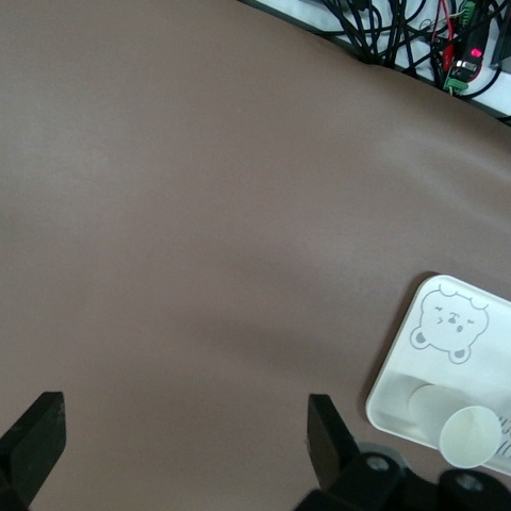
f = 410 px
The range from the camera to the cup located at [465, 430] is 46.5 cm.
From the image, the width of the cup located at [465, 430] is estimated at 6.5 cm.
